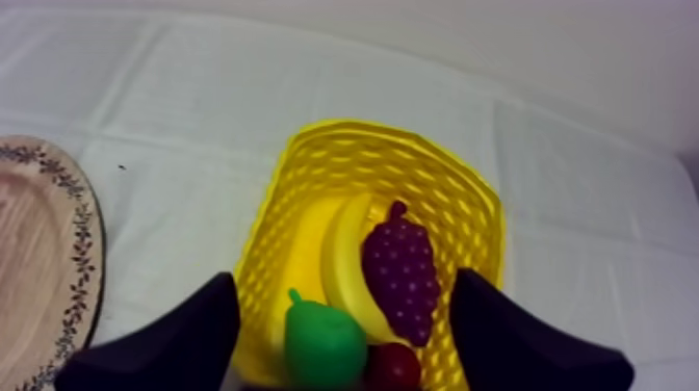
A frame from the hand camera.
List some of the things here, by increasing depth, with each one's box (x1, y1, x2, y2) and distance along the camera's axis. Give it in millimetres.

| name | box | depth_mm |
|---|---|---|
| wooden plate | [0, 136, 104, 391] | 291 |
| yellow toy banana | [320, 193, 400, 343] | 319 |
| dark red toy fruit | [362, 201, 440, 346] | 329 |
| yellow plastic basket | [233, 120, 504, 390] | 342 |

